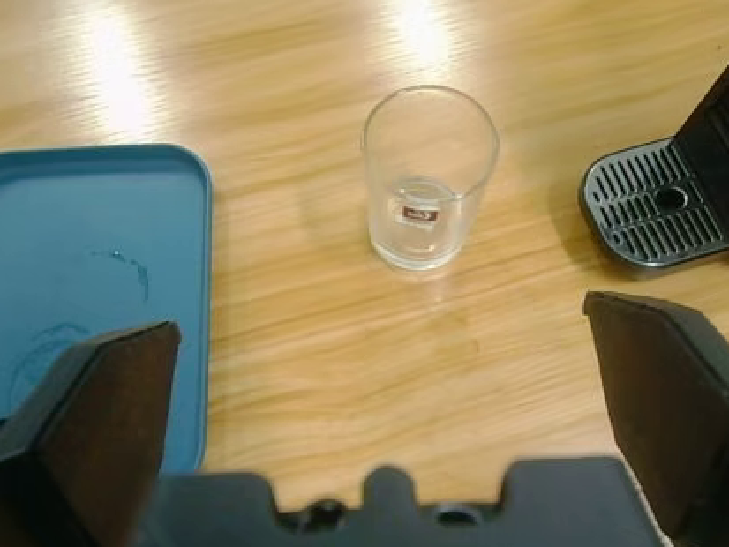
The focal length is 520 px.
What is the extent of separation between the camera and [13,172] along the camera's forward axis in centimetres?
37.4

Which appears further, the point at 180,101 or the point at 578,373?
the point at 180,101

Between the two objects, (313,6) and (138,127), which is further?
(313,6)

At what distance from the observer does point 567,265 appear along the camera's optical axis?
1.132 ft

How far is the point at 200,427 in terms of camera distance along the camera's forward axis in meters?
0.293

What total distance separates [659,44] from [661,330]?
41.9 cm

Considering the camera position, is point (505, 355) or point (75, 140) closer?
point (505, 355)

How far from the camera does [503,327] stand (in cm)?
32.6

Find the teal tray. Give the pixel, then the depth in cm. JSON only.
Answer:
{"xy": [64, 302], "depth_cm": 33.3}

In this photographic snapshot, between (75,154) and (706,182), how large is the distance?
408mm

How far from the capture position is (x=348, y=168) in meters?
0.379

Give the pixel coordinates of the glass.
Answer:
(431,173)

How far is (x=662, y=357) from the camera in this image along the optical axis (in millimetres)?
89

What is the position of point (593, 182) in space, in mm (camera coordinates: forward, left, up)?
(341, -145, 56)

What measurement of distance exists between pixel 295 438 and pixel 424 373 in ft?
0.284

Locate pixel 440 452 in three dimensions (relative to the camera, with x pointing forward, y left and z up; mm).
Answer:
(291, -44, -103)

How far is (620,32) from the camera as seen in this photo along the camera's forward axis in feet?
1.418

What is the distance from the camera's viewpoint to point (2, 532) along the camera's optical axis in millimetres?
66

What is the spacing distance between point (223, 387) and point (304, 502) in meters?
0.084
